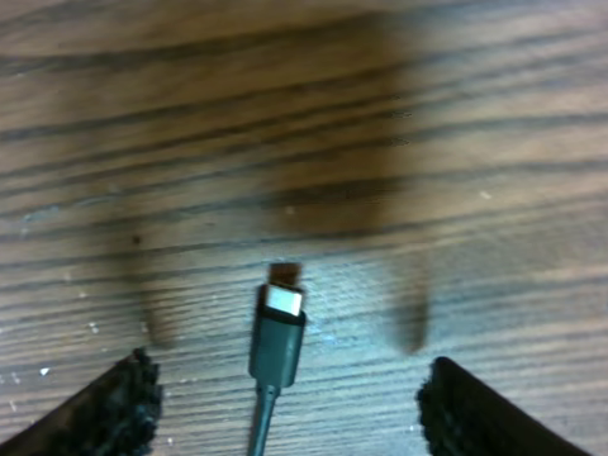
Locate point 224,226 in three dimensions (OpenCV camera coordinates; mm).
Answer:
(-17, 0, 90)

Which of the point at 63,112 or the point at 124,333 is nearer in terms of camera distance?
the point at 63,112

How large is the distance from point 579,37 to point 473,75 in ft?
0.064

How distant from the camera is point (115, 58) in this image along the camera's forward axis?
7.5 centimetres

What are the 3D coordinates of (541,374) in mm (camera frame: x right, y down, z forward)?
(63, 39, 110)

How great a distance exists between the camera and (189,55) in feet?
0.246

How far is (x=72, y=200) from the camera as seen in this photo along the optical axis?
3.44 inches

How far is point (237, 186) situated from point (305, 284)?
28mm

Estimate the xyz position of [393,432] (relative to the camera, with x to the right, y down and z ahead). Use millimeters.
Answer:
(26, 60, 120)

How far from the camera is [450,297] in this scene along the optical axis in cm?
9.9

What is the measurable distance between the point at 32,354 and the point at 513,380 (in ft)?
0.420

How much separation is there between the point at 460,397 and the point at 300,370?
44mm

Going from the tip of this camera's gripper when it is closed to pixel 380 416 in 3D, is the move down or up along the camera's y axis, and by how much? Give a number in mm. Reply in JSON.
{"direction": "down", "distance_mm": 19}

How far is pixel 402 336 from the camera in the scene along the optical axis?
4.10 inches

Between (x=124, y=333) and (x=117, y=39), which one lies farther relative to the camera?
(x=124, y=333)

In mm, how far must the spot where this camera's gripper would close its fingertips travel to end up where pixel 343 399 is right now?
26

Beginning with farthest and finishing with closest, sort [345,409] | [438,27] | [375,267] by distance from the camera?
[345,409] > [375,267] > [438,27]

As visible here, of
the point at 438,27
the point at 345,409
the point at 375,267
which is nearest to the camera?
the point at 438,27

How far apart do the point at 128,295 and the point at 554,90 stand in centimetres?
10.2

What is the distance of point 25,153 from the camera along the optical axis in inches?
3.26

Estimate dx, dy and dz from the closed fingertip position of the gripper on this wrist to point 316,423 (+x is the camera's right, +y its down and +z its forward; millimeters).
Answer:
(5, 22, 23)

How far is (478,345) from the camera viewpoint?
105mm

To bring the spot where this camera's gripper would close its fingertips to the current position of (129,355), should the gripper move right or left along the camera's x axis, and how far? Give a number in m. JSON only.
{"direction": "left", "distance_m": 0.043}

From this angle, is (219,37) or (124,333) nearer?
(219,37)

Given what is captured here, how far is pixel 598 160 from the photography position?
0.084 metres

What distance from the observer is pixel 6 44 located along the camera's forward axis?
0.074 m

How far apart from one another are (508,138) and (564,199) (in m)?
0.020
